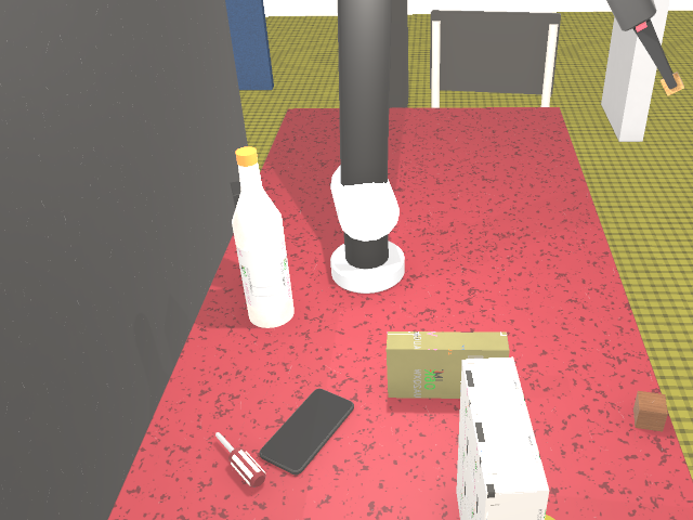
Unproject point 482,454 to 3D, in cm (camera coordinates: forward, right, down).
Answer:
(64.2, 12.5, 17.9)

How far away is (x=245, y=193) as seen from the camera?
1048 millimetres

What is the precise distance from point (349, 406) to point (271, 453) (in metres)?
0.128

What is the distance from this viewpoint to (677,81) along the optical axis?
112.7 centimetres

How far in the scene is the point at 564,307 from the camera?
115.8 cm

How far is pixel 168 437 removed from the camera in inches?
38.81

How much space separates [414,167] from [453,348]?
724mm

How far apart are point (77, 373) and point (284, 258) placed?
0.350 meters

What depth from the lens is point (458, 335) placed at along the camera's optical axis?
3.200 feet

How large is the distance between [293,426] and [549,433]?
349 millimetres

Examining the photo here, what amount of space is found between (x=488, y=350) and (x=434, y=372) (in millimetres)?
84

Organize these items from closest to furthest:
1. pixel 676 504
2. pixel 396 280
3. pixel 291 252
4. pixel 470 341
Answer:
pixel 676 504 → pixel 470 341 → pixel 396 280 → pixel 291 252

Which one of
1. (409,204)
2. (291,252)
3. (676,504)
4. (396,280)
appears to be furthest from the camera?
(409,204)

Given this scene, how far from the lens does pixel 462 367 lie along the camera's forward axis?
743 mm

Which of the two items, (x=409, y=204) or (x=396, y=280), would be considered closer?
(x=396, y=280)

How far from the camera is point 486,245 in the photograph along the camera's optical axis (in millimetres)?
1322

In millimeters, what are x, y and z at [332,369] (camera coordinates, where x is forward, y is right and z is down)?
(1073, -20, 167)

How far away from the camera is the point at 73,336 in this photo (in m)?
1.057

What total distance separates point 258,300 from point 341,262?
182 millimetres

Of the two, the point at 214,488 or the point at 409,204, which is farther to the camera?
the point at 409,204

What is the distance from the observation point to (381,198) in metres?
1.128

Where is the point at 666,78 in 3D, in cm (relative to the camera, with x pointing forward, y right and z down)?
(111.9, 52.0, -29.5)
